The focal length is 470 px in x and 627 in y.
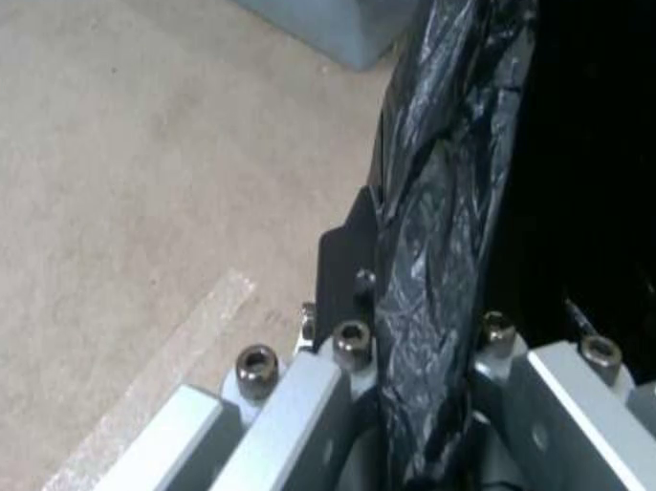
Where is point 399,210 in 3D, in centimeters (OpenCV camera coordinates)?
(1.7, -0.6, 11.2)

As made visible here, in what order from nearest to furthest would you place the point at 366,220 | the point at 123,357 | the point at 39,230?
the point at 366,220, the point at 123,357, the point at 39,230

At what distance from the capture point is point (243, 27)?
33.56 inches

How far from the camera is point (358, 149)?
2.234 ft

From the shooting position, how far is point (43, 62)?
0.849m

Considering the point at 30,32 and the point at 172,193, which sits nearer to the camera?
the point at 172,193

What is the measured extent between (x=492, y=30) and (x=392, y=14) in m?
0.591

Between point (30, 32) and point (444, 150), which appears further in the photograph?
point (30, 32)

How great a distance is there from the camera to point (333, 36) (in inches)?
29.60

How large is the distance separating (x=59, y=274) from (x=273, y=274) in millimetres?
283

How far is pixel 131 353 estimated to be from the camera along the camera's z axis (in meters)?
0.544

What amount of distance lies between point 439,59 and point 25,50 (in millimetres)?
996

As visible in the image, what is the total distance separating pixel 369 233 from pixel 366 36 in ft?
2.046

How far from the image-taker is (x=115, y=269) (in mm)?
606

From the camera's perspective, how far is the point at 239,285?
580 mm

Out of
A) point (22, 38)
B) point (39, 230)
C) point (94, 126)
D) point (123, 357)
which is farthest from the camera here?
point (22, 38)

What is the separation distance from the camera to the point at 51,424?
1.666ft

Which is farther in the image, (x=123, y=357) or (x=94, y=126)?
(x=94, y=126)

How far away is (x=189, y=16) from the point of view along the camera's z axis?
2.899ft

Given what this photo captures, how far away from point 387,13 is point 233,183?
0.940ft

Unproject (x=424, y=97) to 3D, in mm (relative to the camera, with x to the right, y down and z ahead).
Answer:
(24, -28, 116)

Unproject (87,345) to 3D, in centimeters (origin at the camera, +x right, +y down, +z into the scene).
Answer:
(-28.2, 8.8, 55.4)

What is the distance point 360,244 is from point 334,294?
17mm
